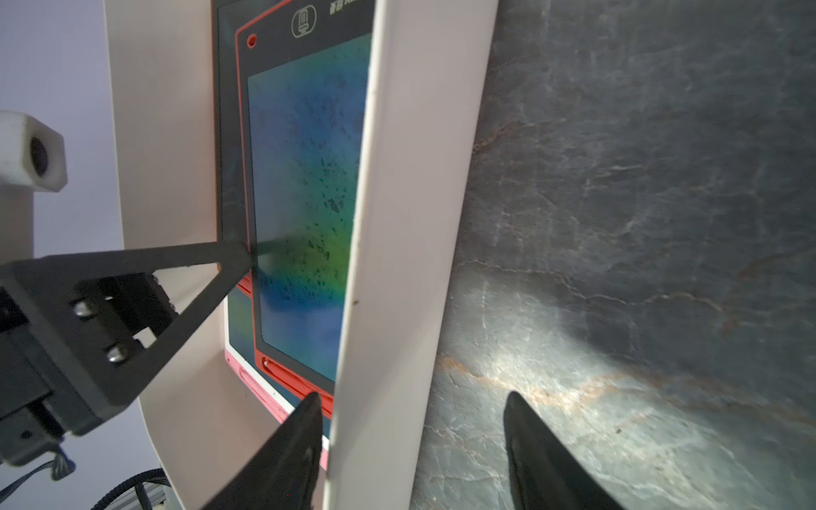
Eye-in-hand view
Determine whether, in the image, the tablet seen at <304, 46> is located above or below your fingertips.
above
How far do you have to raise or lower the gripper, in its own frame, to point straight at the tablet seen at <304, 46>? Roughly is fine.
up: 4 in
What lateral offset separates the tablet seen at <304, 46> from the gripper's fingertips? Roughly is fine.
left: 2 in
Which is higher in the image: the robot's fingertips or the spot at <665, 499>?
the robot's fingertips
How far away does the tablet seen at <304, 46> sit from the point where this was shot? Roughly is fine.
6 in
